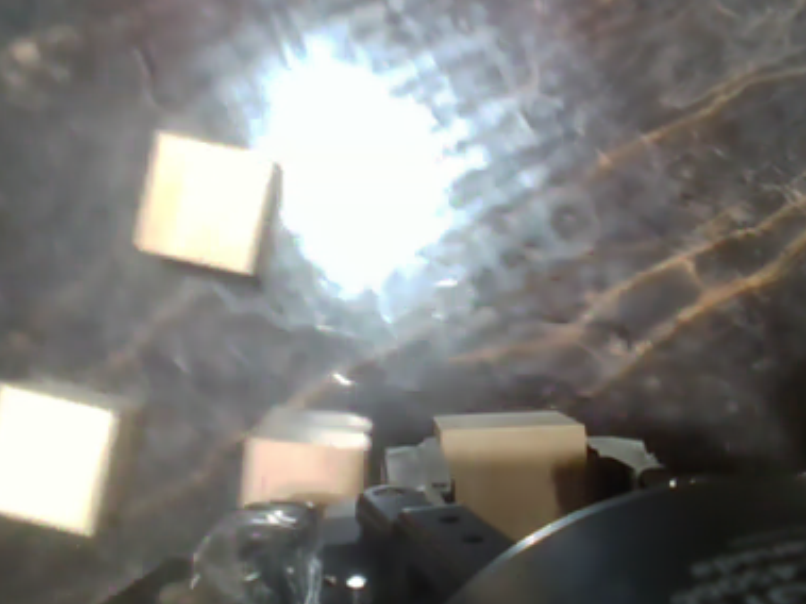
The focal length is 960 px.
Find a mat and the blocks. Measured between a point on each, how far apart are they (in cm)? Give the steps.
Mat: at (670, 98), depth ≈ 26.4 cm
Blocks: at (207, 203), depth ≈ 23.9 cm
Difference across the image ≈ 12.7 cm
Depth difference = 26.4 - 23.9 = 2.5 cm
Total distance = sqrt(difference across the image^2 + depth difference^2) = sqrt(12.7^2 + 2.5^2) = 12.9 cm
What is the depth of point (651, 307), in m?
0.26
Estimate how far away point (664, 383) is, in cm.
26.1
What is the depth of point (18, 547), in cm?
26.6
